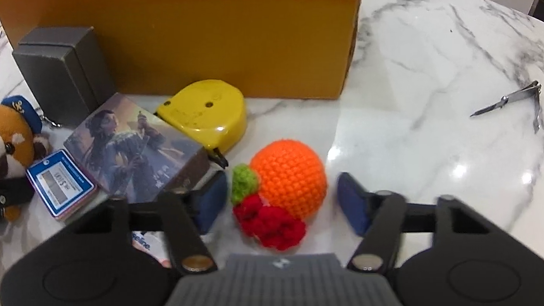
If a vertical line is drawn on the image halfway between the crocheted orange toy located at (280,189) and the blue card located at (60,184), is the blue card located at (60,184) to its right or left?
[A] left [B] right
A
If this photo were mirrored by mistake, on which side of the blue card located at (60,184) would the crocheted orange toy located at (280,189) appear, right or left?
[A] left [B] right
A
